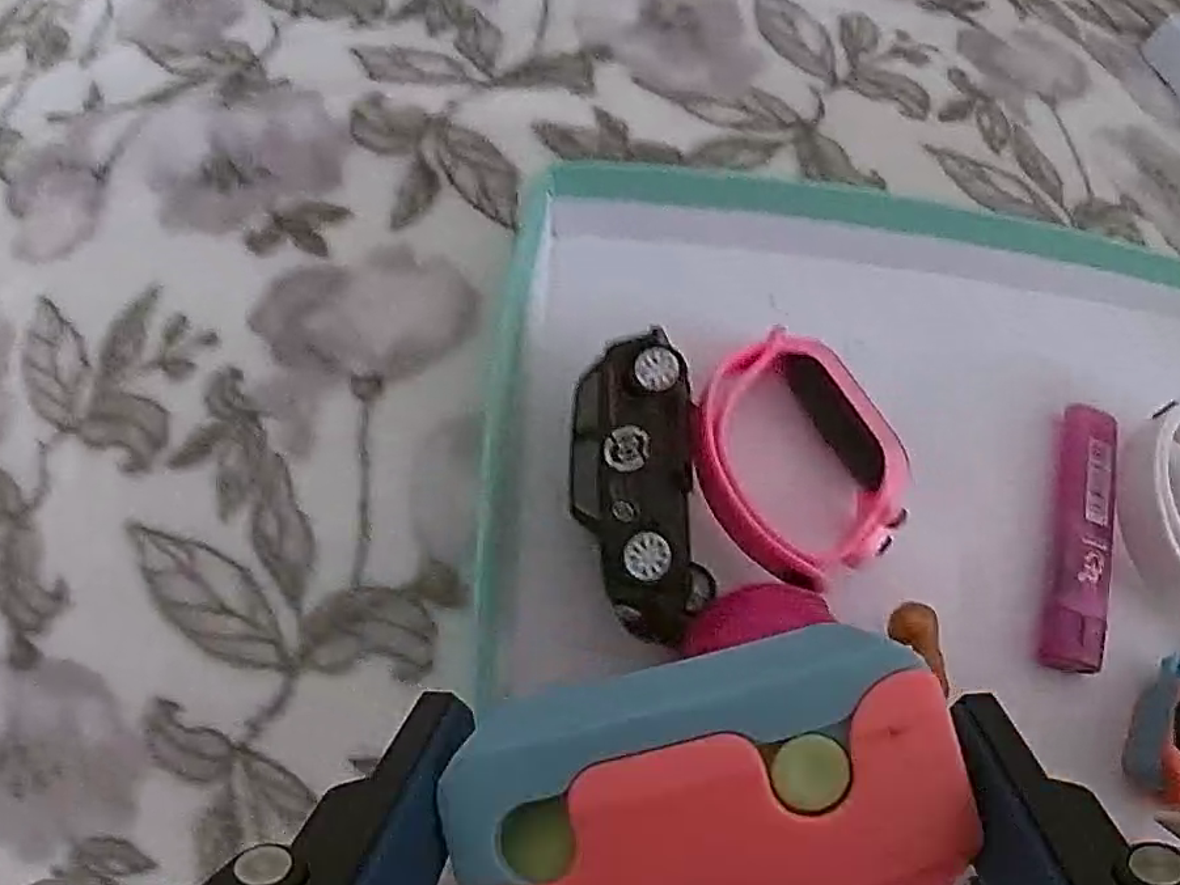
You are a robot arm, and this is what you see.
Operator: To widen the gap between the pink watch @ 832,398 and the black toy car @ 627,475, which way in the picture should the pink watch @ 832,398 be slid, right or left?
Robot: Right
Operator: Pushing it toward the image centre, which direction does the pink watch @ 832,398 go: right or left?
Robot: Left
